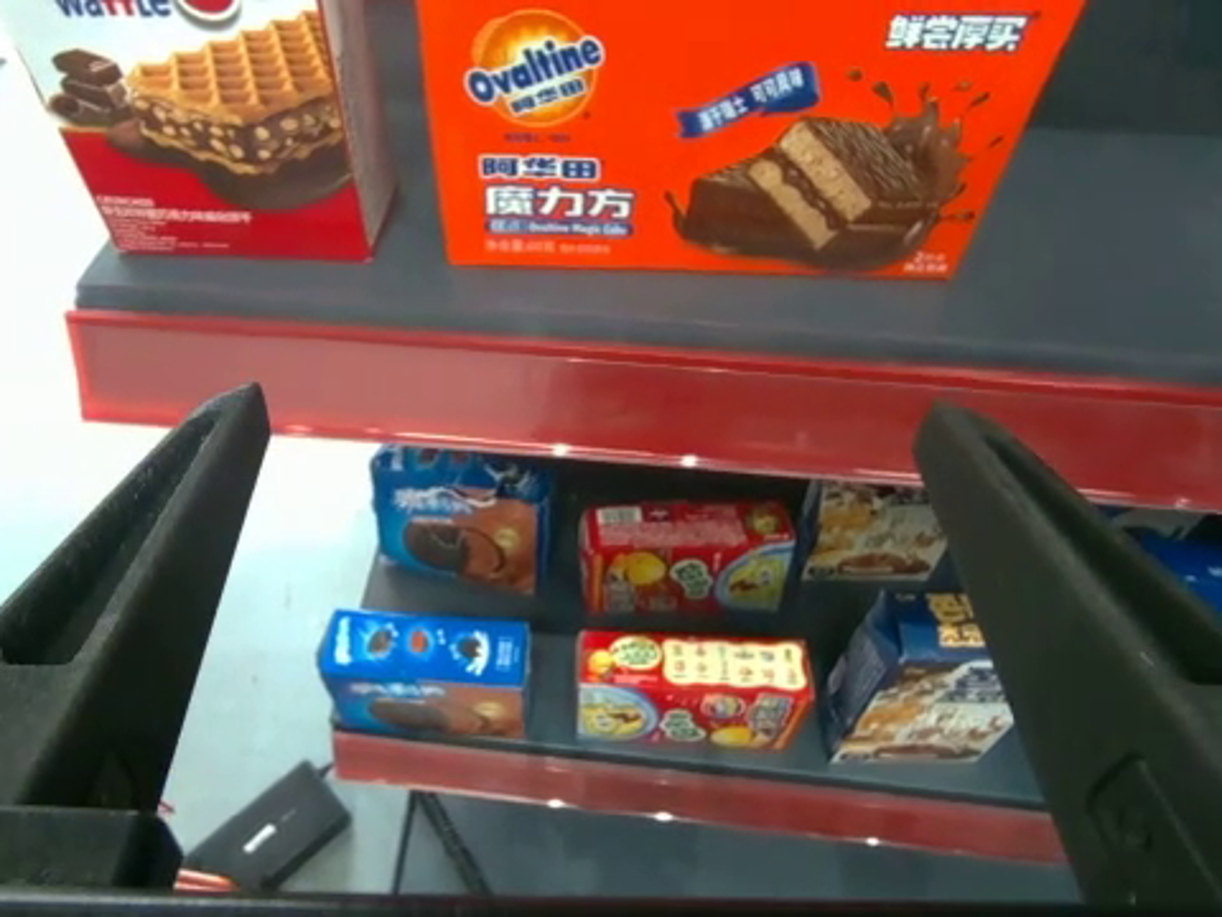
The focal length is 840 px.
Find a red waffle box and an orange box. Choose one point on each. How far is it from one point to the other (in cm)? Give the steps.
Red waffle box: at (210, 92), depth: about 21.9 cm
Orange box: at (775, 136), depth: about 22.4 cm
Difference across the image: about 15.1 cm
Depth difference = 22.4 - 21.9 = 0.5 cm
Distance = sqrt(difference across the image^2 + depth difference^2) = sqrt(15.1^2 + 0.5^2) = 15.1 cm
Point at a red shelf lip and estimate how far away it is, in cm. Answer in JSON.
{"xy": [1154, 444], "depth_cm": 23.5}
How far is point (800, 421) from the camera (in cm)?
24.3
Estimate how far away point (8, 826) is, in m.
0.063
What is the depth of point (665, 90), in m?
0.220
